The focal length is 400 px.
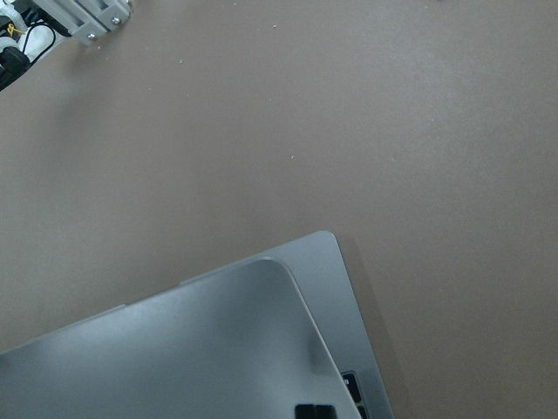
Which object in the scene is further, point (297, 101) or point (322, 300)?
point (297, 101)

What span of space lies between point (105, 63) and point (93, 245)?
0.666 feet

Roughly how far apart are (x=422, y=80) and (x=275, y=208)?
0.470 feet

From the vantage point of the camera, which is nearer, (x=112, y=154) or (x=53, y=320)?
(x=53, y=320)

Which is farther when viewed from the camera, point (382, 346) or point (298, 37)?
point (298, 37)

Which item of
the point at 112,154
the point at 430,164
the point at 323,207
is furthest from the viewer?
the point at 112,154

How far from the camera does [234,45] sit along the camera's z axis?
37.3 centimetres

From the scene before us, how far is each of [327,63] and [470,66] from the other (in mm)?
107

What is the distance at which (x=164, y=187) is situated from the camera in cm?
35.8

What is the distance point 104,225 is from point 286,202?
180 mm

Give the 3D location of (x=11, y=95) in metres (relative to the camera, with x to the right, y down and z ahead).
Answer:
(-0.325, -0.136, 0.487)

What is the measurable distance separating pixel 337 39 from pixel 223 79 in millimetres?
107

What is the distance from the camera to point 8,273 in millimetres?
402

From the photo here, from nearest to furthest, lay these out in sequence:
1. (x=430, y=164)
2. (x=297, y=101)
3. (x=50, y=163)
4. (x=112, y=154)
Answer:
(x=430, y=164)
(x=297, y=101)
(x=112, y=154)
(x=50, y=163)

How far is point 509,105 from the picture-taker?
26.6cm

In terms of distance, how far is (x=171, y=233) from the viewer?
341 mm

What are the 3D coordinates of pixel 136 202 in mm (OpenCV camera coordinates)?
(-130, -6, 365)

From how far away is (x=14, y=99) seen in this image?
48.3cm

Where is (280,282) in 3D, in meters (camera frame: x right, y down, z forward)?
(0.000, 0.050, 0.270)

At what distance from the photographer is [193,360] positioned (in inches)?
10.82

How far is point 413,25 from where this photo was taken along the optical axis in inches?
12.19

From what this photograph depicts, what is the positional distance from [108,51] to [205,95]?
0.15 m

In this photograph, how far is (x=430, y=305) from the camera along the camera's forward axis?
25.1 centimetres
